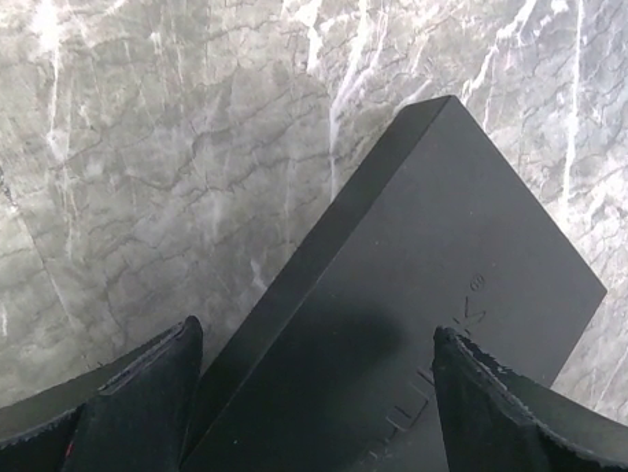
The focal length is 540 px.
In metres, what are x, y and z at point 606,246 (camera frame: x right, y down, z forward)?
(0.127, 0.004, 0.227)

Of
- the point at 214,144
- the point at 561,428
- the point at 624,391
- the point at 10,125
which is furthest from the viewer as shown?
the point at 624,391

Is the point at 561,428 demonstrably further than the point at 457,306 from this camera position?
No

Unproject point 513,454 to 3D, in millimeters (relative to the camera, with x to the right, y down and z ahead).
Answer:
(31, 34, 79)

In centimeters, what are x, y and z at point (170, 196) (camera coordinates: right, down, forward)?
(-3.9, -1.0, 14.9)

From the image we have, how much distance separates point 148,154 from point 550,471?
0.121 metres

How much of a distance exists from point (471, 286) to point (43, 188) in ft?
0.397

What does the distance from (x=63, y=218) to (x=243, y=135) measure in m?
0.053

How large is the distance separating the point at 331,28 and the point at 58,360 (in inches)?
4.78

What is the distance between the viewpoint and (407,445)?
0.509ft

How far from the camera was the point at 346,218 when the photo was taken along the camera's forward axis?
0.500ft

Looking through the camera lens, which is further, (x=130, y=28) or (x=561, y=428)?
(x=130, y=28)

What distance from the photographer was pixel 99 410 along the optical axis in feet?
0.287

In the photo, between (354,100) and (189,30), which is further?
(354,100)

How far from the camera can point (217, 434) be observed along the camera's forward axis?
0.131 m

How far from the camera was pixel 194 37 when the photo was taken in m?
0.149

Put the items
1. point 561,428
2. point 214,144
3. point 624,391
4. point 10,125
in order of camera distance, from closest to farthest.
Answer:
point 561,428 < point 10,125 < point 214,144 < point 624,391

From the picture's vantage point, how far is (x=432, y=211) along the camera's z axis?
15.4cm

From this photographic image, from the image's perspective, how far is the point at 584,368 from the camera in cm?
22.7

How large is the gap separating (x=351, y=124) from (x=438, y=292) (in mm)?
59

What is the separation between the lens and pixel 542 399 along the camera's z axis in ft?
0.293

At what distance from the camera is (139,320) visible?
14.7 cm

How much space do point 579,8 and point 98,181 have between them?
0.619 feet
